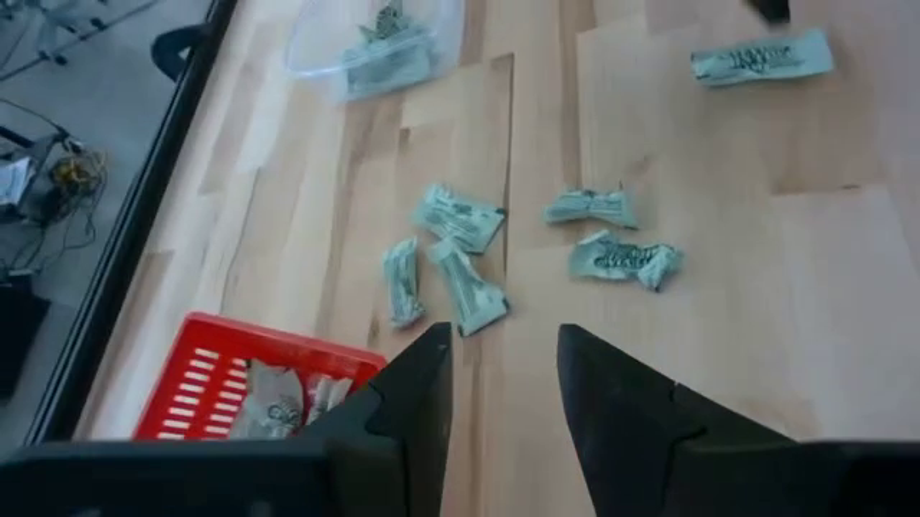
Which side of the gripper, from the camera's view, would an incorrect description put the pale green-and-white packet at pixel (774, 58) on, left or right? left
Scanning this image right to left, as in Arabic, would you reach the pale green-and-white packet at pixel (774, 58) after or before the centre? before
